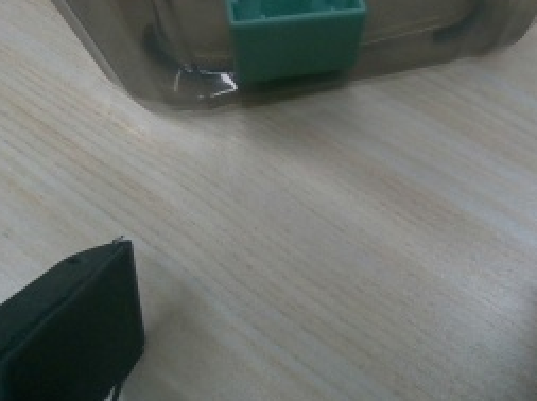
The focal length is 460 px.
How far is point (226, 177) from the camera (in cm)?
11.6
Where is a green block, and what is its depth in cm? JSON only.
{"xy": [296, 9], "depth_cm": 10.8}
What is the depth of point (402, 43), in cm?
13.5
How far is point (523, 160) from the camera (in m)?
0.117
